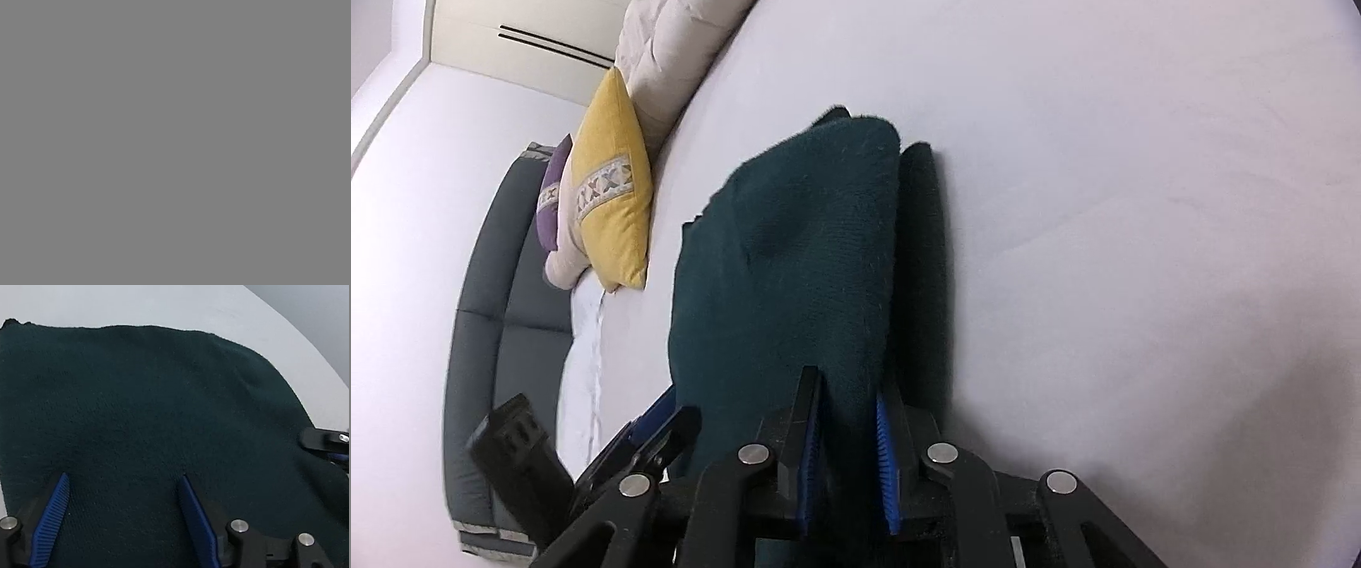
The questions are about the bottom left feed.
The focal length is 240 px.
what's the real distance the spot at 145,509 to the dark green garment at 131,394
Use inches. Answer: Around 2.6 in.
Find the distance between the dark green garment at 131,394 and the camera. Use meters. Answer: Around 0.139 m.
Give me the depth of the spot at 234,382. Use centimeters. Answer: Around 18.3 cm.
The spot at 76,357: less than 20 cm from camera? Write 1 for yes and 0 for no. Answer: 1
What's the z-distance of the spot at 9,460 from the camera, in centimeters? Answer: Around 10.0 cm.
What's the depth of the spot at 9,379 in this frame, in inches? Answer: Around 4.8 in.
